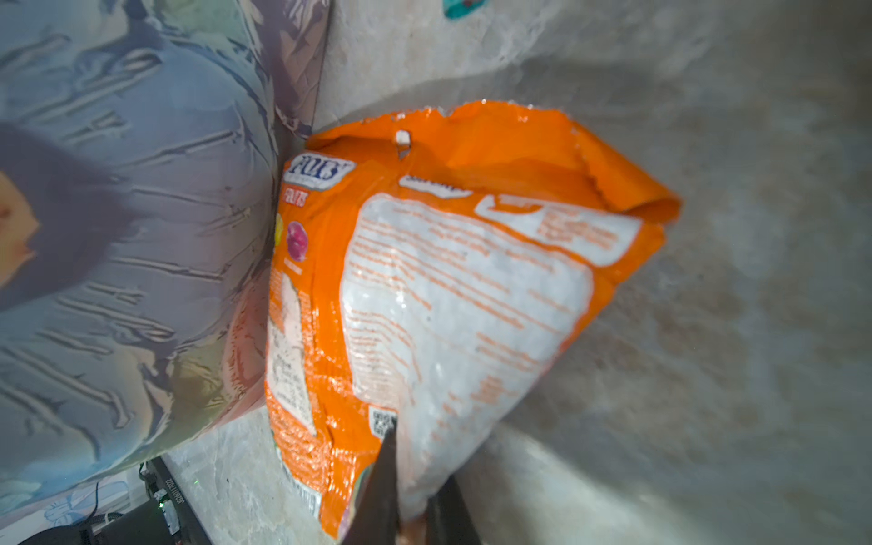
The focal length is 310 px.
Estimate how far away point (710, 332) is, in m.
0.068
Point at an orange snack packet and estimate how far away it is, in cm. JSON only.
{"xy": [464, 230], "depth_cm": 6.4}
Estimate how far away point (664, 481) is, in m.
0.077
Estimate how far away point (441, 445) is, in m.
0.065
